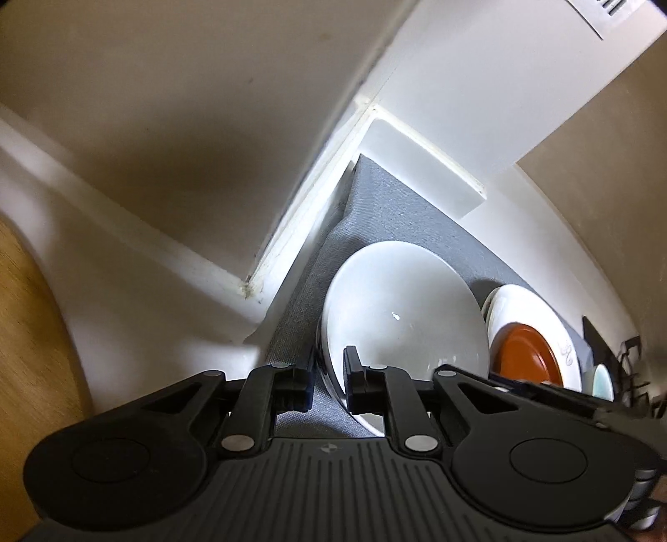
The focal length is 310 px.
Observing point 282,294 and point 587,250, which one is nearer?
point 282,294

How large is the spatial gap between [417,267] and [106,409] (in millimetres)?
197

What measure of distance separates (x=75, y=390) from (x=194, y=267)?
0.098 m

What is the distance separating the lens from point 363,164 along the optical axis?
0.257m

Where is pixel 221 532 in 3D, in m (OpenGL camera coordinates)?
(-0.018, -0.041, -0.037)

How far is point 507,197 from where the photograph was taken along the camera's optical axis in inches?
16.19

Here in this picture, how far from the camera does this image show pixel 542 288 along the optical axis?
0.371 metres

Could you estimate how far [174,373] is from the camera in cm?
15.1

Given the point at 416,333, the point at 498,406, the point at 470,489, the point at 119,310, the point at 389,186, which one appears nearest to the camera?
the point at 470,489

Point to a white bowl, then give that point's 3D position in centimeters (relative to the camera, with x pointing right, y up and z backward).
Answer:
(399,308), at (4.2, -1.6, -18.5)

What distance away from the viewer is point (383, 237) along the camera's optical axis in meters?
0.240

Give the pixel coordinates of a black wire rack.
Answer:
(629, 358)

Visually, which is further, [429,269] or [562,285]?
[562,285]

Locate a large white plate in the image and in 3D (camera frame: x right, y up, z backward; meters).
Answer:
(530,300), at (0.214, -0.020, -0.287)

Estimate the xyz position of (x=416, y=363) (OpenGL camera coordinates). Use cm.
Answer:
(5.2, -5.0, -18.3)

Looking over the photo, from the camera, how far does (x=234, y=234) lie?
0.115 metres

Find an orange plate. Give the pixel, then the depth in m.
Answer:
(525,355), 0.268 m

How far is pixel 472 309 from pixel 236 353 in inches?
5.64

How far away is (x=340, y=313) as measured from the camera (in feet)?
0.542

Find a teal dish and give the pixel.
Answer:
(602,377)

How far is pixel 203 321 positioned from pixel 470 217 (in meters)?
0.311

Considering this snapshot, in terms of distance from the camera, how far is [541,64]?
0.537 ft
